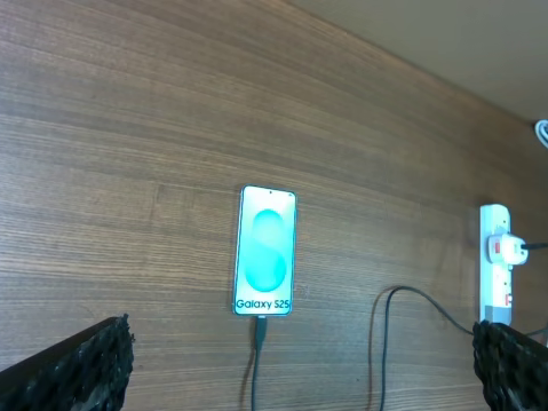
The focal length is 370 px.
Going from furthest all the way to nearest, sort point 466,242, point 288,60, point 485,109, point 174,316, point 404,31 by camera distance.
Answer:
point 485,109 → point 466,242 → point 404,31 → point 288,60 → point 174,316

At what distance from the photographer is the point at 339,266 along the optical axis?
0.481 meters

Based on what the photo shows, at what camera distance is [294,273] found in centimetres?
45.1

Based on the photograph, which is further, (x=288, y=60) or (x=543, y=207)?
(x=543, y=207)

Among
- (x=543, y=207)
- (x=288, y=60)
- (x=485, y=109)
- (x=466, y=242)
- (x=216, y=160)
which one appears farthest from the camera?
(x=543, y=207)

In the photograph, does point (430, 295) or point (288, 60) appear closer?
point (288, 60)

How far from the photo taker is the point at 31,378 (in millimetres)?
68

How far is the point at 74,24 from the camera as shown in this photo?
391 mm

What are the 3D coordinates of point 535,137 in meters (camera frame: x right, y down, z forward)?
(0.569, -0.147, 0.749)

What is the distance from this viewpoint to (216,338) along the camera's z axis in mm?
401

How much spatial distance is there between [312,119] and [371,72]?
145mm

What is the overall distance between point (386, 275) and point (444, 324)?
140 millimetres

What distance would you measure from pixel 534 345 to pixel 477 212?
0.632 m

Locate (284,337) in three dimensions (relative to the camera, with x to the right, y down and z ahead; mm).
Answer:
(13, 154, 433)

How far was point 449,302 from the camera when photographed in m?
0.559

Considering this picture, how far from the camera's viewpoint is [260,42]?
0.481 metres

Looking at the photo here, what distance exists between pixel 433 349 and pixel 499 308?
5.87 inches

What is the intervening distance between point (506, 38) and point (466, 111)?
0.152 meters

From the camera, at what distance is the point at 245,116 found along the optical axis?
0.456m

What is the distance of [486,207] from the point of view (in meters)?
0.617

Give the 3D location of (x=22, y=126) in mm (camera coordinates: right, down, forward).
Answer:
(-227, -72, 358)

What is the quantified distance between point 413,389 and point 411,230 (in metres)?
0.227
